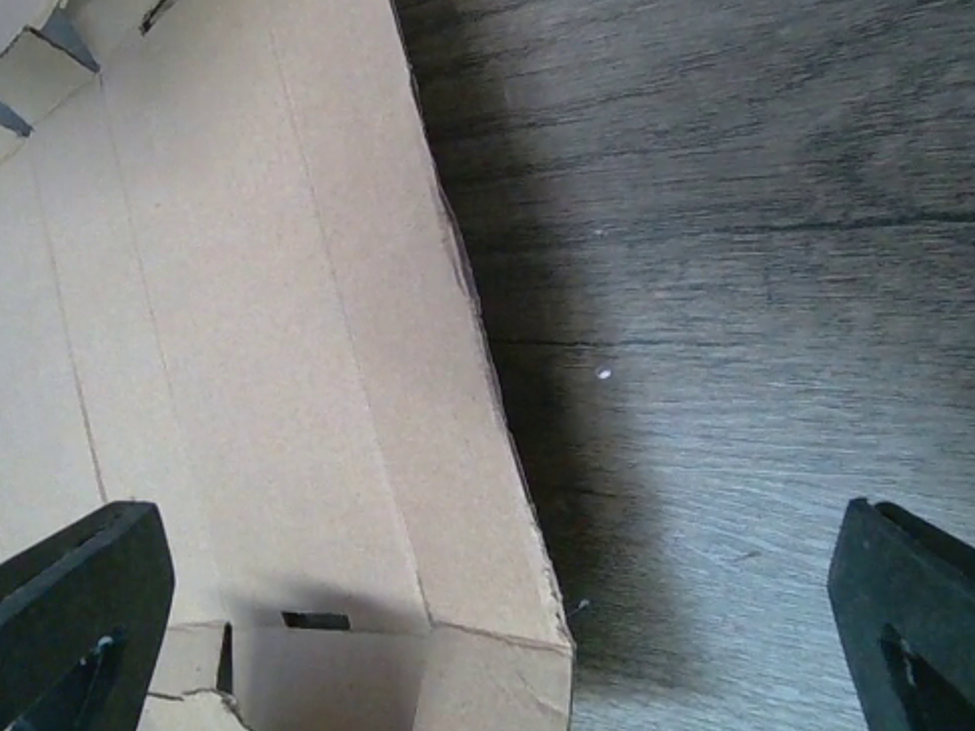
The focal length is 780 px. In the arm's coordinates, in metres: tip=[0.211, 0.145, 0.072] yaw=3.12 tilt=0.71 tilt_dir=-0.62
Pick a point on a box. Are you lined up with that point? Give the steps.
Box: pixel (187, 297)
Spot straight below the gripper: (695, 436)
Gap right in the image ≈ -0.151 m
Gap up in the image ≈ 0.018 m
Image right, in the arm's axes = (cos(yaw), sin(yaw)) = (cos(3.12), sin(3.12)) = (-1.000, 0.022)
Image up, in the arm's axes = (-sin(yaw), cos(yaw)) = (-0.022, -1.000)
Move = gap right × image right + gap up × image up = -0.151 × (-1.000, 0.022) + 0.018 × (-0.022, -1.000) = (0.151, -0.021) m
Target = tip + move = (0.211, 0.145) + (0.151, -0.021) = (0.362, 0.124) m
Distance to move = √(0.151² + (-0.021)²) = 0.152 m
Lined up (within 0.02 m)? 0.152 ≥ 0.02, so no
